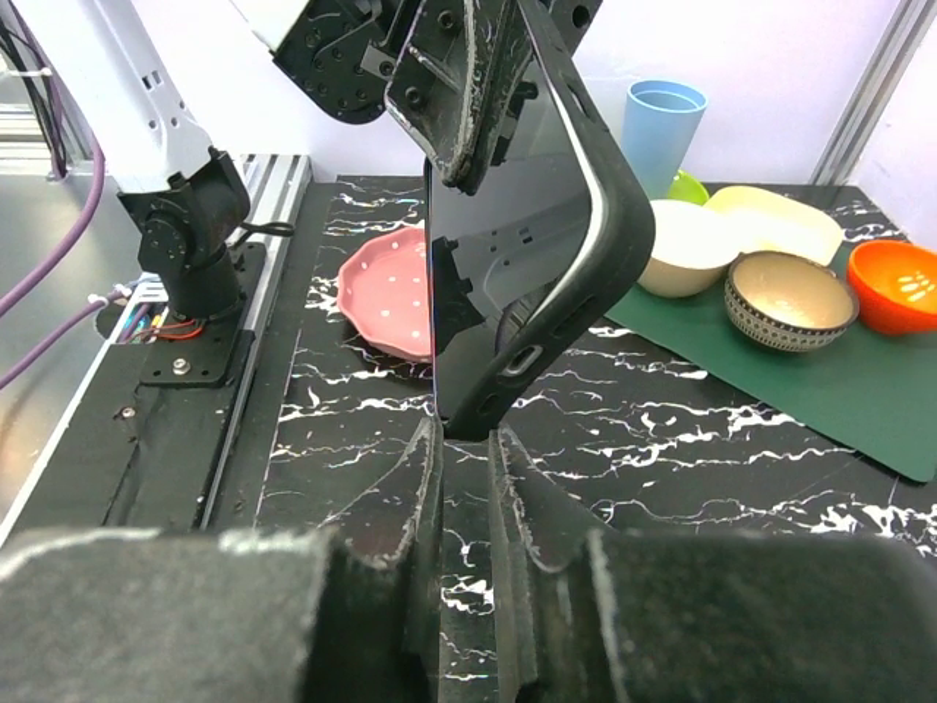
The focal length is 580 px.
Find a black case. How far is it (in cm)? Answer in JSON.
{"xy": [620, 252], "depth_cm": 10.2}
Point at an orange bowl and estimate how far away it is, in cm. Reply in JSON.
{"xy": [893, 274], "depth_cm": 57.4}
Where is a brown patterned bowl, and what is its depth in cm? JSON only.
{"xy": [785, 299], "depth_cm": 54.6}
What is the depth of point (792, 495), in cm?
43.6
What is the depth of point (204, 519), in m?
0.405
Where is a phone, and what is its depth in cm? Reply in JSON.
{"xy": [538, 252], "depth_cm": 12.2}
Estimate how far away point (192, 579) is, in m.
0.033
